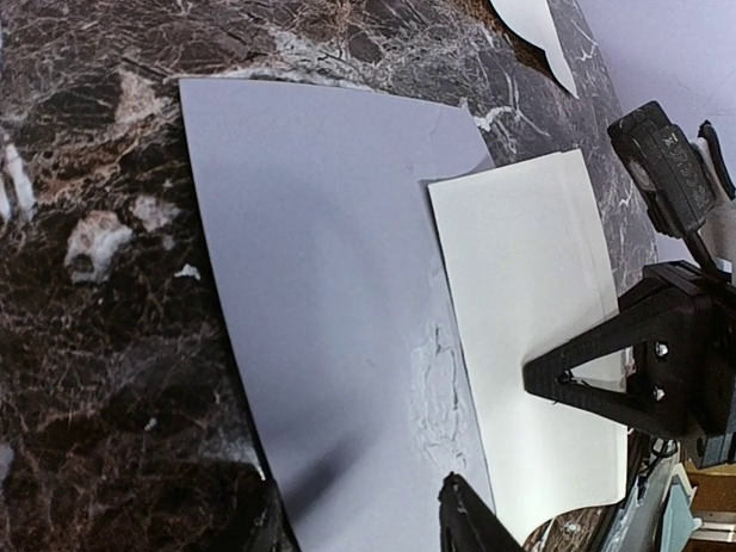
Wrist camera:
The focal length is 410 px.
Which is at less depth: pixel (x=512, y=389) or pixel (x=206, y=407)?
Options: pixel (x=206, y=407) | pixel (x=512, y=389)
pixel (x=206, y=407)
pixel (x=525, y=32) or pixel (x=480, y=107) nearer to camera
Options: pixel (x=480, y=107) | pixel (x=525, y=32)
pixel (x=480, y=107)
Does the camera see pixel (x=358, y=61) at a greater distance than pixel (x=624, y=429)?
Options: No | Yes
No
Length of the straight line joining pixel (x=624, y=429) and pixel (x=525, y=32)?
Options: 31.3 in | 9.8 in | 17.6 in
9.8 in
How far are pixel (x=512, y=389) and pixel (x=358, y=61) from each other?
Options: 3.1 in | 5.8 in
5.8 in
